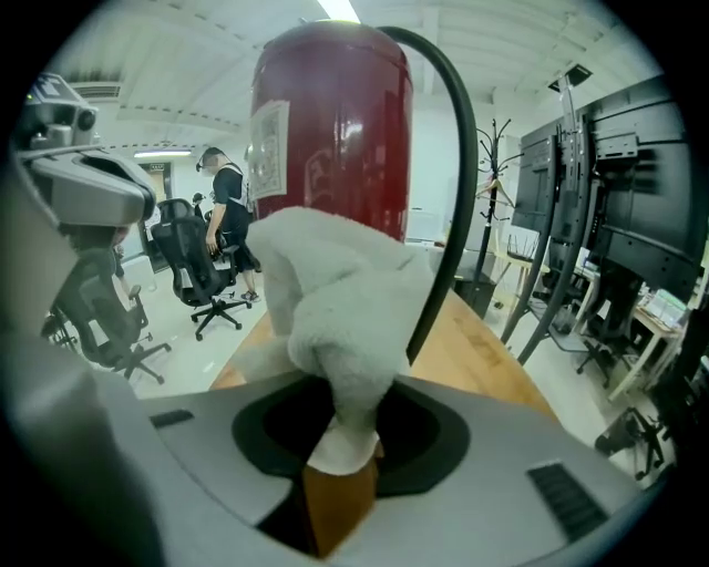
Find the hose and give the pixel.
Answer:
(466,189)

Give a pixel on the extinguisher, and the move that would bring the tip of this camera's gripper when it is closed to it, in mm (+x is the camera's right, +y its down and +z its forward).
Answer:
(334, 134), offset (-3, -128, -38)

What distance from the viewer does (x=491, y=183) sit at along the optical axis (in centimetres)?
83.2

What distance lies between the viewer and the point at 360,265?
0.08 metres

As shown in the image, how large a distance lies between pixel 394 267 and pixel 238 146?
4.17 meters

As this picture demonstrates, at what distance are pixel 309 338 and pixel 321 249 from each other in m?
0.04

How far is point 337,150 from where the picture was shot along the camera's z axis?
0.07m

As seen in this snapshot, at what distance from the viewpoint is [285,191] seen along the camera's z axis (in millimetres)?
82

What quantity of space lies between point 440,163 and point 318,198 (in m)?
2.55

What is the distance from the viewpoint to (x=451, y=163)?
172.6 cm

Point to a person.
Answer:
[227, 223]

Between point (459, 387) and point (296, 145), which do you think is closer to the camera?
point (296, 145)

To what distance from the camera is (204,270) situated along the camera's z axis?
107.1 centimetres

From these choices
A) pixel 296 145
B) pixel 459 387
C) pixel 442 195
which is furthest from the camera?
pixel 442 195

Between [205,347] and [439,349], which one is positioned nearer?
[439,349]

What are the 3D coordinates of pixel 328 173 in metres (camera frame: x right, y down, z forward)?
(-0.013, -0.056, 0.078)

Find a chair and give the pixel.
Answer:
[194,271]

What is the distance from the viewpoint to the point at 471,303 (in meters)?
1.28

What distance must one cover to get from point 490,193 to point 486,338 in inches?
42.71

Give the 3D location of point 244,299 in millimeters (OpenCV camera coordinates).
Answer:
(-1334, 228, 1833)

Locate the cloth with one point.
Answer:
(334, 300)

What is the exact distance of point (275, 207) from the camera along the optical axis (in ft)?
0.29
